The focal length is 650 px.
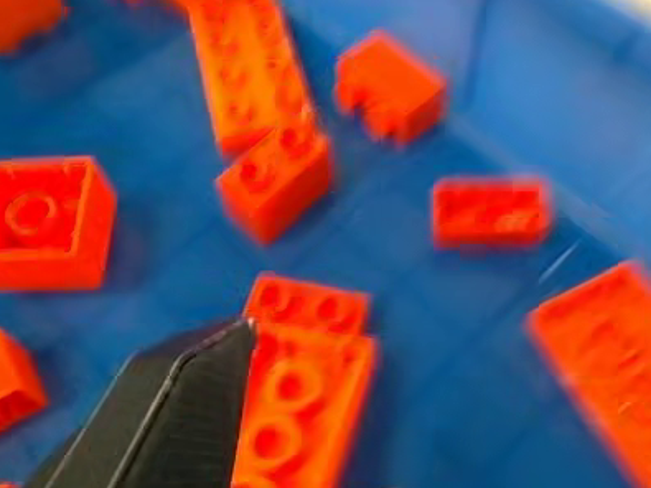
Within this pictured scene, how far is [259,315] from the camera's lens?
0.598 feet

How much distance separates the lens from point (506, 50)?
19.6 cm

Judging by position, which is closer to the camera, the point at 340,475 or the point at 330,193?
the point at 340,475

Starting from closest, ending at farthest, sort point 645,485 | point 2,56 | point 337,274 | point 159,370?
point 159,370 < point 645,485 < point 337,274 < point 2,56

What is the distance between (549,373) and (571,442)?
0.020 metres

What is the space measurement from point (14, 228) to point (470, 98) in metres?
0.147

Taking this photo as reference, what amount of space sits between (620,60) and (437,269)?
75 mm

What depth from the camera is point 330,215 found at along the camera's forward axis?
209 millimetres

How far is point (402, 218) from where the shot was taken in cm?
20.6

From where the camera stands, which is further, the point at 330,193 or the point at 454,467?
the point at 330,193

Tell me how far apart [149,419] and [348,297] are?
11.9cm

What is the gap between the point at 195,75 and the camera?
249 mm

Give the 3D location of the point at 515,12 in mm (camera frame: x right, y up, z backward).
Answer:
(54, 66, -187)

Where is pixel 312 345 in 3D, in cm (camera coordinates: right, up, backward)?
(-0.3, -2.7, -16.9)

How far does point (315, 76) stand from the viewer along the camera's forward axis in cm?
24.3

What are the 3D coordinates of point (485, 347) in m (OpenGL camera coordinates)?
(0.045, -0.029, -0.178)

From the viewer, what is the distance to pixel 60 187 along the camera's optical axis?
8.04 inches

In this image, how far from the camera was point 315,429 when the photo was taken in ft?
0.508

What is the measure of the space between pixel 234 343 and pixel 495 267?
12.0 cm

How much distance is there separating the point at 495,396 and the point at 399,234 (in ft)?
0.193

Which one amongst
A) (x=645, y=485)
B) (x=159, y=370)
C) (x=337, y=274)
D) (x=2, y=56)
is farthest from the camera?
(x=2, y=56)

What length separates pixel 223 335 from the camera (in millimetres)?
87

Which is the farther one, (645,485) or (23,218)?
(23,218)
